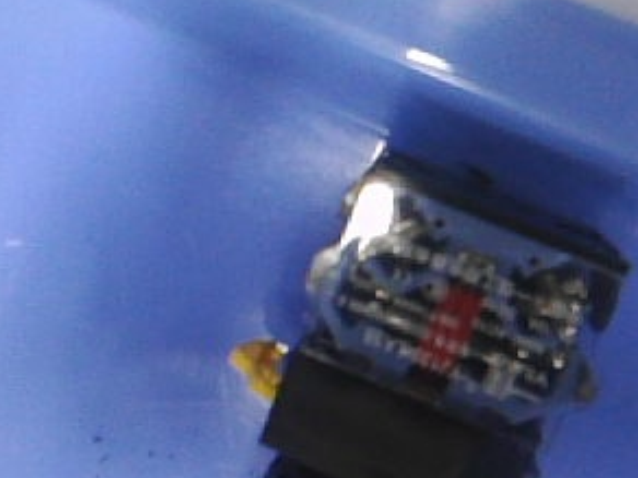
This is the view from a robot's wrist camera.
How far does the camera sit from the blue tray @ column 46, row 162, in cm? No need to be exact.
Around 17 centimetres
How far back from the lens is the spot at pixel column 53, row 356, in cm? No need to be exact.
Around 17 centimetres
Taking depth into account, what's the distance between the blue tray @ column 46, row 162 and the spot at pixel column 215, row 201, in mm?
Around 28 millimetres
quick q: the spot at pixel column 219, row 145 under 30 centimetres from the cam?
Yes
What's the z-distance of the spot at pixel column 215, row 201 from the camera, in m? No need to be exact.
Around 0.17 metres
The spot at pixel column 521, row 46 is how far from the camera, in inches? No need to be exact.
Around 5 inches
